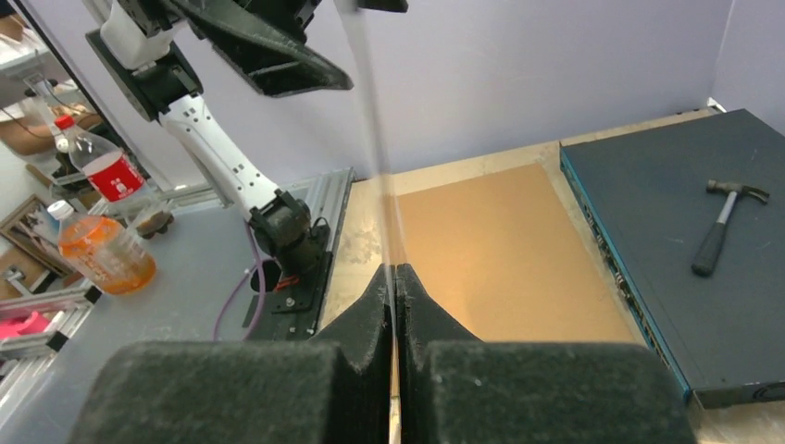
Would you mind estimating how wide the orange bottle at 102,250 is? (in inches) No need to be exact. 4
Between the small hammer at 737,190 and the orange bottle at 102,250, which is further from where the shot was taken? orange bottle
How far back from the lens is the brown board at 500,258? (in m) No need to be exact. 0.60
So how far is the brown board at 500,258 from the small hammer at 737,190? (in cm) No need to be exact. 31
